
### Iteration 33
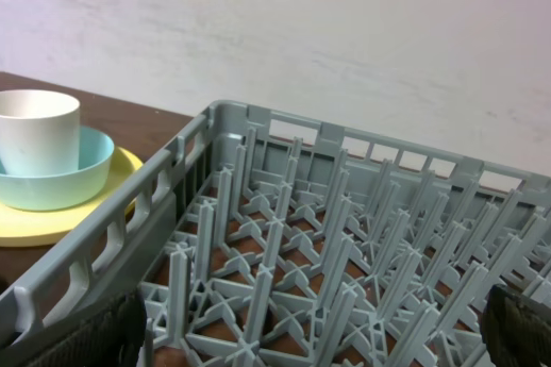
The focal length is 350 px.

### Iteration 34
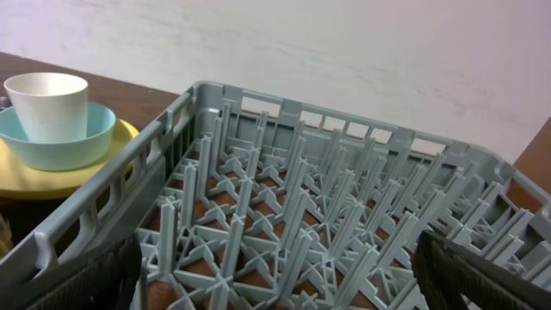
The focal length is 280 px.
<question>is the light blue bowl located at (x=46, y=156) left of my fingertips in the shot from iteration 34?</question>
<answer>yes</answer>
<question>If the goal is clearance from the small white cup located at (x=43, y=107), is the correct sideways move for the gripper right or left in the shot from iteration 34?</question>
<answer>right</answer>
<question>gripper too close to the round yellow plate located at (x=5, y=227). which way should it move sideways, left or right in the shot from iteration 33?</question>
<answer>right</answer>
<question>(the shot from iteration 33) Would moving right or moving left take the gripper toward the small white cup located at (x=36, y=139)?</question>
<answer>left</answer>
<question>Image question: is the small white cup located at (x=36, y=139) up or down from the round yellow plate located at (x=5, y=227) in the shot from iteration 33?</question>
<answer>up</answer>
